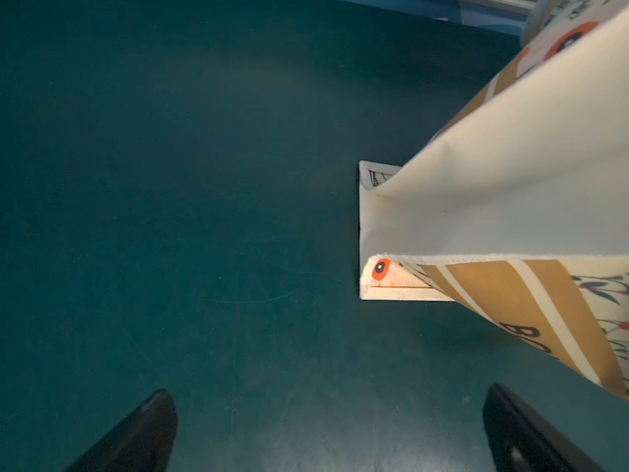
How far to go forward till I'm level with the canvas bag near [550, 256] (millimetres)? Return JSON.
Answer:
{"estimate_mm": 72}
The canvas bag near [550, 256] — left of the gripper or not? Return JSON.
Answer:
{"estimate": false}
